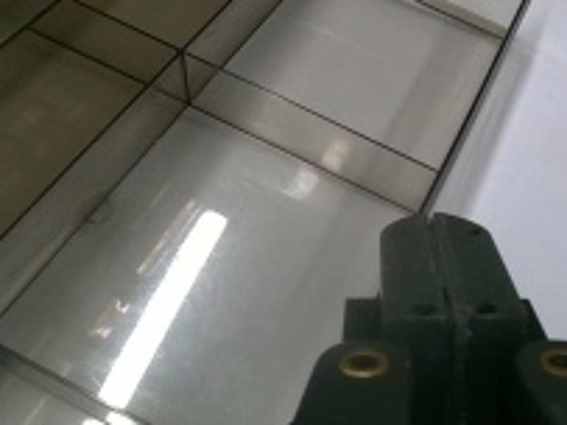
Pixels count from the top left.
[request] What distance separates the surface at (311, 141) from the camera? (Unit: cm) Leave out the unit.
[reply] 15.7
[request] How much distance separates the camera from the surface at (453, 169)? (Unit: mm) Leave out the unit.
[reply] 154
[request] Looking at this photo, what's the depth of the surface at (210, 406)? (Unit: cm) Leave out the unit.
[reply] 12.1
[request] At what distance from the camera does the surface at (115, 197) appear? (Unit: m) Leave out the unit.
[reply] 0.146
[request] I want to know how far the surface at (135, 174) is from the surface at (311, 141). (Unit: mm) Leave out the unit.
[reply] 43
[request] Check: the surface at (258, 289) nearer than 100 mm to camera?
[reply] No
